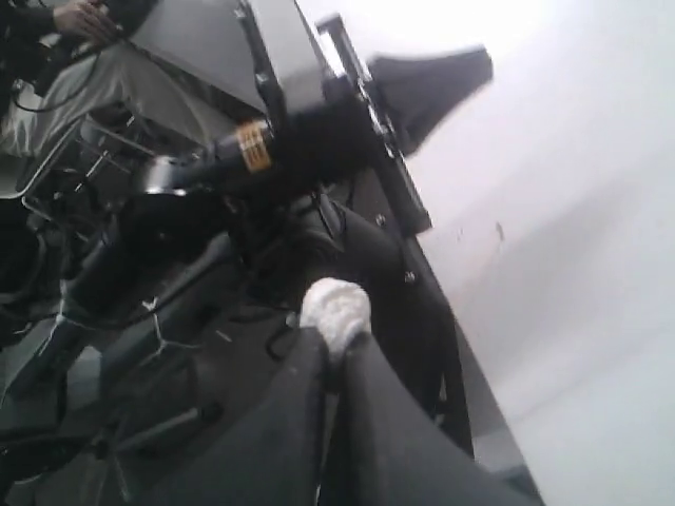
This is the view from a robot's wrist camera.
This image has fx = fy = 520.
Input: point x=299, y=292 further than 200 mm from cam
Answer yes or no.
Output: Yes
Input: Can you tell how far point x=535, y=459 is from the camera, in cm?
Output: Approx. 35.9 cm
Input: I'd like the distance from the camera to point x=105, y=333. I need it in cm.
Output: Approx. 39.2 cm
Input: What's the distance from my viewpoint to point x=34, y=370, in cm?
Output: Approx. 40.6 cm
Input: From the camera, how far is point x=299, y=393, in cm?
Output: Approx. 8.7 cm
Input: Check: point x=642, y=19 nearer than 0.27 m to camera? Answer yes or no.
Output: No
